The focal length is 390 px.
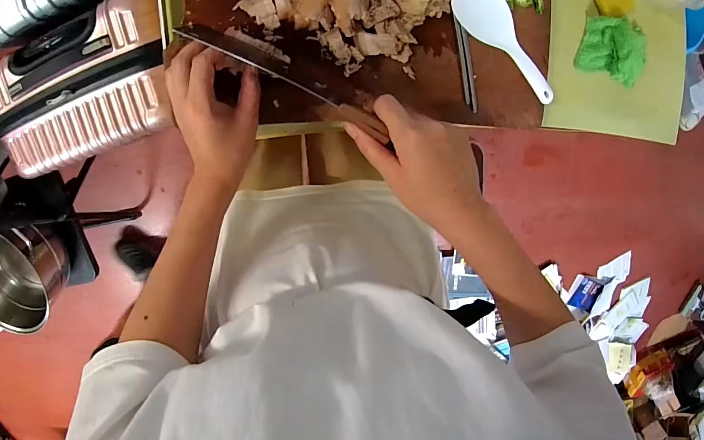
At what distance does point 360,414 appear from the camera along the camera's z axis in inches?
7.97

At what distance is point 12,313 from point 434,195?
109.8cm

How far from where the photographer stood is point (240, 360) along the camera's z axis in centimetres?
22.9

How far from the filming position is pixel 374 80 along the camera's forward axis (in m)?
0.402

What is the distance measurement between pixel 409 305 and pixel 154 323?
210 millimetres

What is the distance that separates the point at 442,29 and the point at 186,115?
28.6 centimetres

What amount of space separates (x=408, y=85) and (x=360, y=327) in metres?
0.274

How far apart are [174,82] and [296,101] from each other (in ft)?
0.458

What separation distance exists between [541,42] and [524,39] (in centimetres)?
3.1

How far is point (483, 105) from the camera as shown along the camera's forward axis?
1.410 feet

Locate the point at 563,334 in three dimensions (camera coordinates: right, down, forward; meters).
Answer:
(0.195, 0.094, 0.299)

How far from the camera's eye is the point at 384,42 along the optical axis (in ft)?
1.197

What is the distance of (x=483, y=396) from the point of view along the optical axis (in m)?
0.215

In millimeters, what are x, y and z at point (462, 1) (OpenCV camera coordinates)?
(129, -241, 362)

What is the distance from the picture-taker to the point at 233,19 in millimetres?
344

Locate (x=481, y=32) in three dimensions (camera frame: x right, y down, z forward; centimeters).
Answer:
(15.3, -21.5, 38.5)

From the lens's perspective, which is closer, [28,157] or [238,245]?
[238,245]

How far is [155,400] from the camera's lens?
22.5 centimetres

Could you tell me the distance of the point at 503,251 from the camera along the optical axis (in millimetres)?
305
